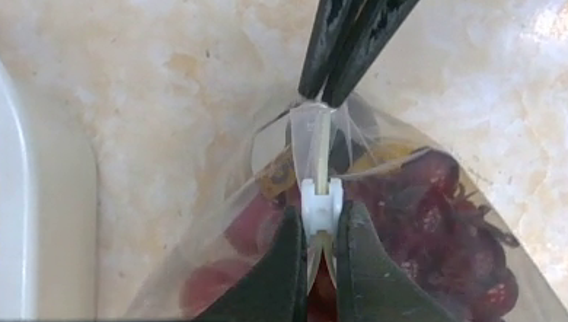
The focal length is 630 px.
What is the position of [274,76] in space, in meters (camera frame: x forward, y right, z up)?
(0.388, -0.005, 0.052)

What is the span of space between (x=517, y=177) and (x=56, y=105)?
27.6 cm

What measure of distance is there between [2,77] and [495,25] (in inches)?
10.77

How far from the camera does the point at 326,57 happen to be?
136 mm

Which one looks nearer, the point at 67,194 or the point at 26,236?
the point at 26,236

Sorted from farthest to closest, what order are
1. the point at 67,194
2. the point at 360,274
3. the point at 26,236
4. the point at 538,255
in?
the point at 538,255, the point at 67,194, the point at 26,236, the point at 360,274

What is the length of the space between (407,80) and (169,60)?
148mm

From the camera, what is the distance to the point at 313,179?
0.472 feet

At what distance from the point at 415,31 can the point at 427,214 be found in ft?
0.658

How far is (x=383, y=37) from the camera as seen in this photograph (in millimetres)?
129

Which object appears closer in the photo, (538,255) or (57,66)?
(538,255)

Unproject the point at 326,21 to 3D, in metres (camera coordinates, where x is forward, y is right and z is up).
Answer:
(0.129, 0.009, 0.029)

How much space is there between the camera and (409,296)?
9.0 centimetres

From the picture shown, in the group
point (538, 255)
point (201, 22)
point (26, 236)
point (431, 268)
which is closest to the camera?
point (431, 268)

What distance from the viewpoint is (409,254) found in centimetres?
20.0

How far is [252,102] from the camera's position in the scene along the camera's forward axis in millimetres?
389

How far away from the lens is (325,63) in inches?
5.41

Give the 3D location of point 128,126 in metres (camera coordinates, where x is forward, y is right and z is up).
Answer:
(0.397, -0.095, 0.022)

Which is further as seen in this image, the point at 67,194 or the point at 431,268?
the point at 67,194

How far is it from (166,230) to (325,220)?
10.65 inches

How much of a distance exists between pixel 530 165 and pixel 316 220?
27.3 centimetres

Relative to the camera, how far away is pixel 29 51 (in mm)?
407

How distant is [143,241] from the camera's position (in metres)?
0.393
